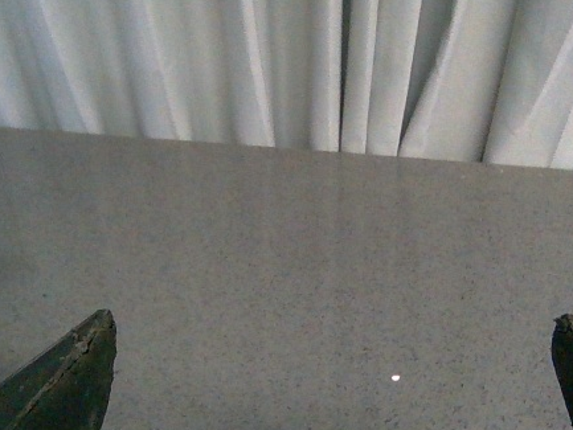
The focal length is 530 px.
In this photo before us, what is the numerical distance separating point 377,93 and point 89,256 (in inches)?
14.33

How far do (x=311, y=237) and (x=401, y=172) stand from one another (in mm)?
173

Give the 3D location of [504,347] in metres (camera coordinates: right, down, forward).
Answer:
(0.166, 0.101, 0.399)

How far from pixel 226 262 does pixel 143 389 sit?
15.3 centimetres

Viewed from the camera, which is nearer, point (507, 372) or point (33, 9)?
point (507, 372)

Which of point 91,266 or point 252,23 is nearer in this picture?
point 91,266

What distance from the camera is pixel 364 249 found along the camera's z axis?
512 millimetres

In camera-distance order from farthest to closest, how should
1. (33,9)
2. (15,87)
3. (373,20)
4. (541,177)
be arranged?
(15,87) → (33,9) → (541,177) → (373,20)

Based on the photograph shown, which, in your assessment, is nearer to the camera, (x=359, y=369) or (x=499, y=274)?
(x=359, y=369)

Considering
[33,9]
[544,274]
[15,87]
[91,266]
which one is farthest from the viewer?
[15,87]

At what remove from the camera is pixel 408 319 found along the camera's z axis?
0.430 m

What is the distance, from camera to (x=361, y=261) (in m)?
0.496

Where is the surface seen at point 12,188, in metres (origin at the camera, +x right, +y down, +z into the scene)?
(-0.333, -0.032, 0.640)

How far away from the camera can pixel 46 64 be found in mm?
703

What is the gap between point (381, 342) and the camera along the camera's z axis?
1.345ft

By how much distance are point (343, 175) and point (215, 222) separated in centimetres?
17.4

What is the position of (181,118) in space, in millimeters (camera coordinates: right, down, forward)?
(-143, -132, 721)

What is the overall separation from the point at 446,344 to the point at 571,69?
327 mm

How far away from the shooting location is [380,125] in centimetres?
63.8

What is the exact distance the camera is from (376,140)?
655 millimetres

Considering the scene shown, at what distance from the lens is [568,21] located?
0.501 m

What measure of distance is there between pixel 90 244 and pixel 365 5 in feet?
1.236

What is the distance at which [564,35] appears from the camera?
1.670ft
